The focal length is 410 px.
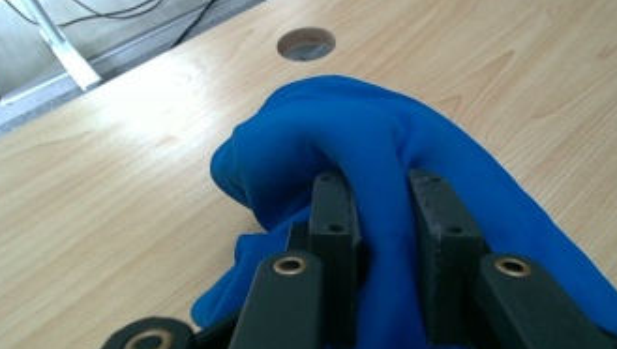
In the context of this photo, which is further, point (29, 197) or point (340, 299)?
point (29, 197)

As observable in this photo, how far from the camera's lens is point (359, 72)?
0.309 m

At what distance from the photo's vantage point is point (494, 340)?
6.3 cm

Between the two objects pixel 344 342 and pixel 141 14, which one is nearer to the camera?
pixel 344 342

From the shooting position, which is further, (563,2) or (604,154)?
(563,2)

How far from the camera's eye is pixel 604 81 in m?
0.271

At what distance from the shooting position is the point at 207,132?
0.286 m

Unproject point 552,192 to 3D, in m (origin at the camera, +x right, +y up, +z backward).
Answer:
(0.139, -0.010, -0.219)

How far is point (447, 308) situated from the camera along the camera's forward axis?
0.247 ft

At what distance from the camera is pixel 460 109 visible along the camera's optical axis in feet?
0.886

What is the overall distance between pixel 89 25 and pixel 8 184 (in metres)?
1.701

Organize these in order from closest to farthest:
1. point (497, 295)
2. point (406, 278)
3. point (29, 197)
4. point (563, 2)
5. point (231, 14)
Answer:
point (497, 295) < point (406, 278) < point (29, 197) < point (563, 2) < point (231, 14)

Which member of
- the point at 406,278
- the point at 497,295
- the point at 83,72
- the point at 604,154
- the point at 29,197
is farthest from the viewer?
the point at 83,72

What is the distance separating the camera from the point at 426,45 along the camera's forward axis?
1.050 ft

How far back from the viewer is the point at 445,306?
75mm

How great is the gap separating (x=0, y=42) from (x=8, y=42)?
3.1 cm

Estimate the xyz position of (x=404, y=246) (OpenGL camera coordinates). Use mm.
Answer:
(21, -16, -87)

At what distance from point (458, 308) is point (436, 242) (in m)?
0.014

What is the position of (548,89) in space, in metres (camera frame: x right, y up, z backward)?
(0.169, 0.060, -0.272)

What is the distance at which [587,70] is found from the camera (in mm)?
280

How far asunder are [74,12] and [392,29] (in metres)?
1.873

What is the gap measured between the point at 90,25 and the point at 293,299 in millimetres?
1962

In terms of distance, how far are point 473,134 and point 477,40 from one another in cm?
10.8
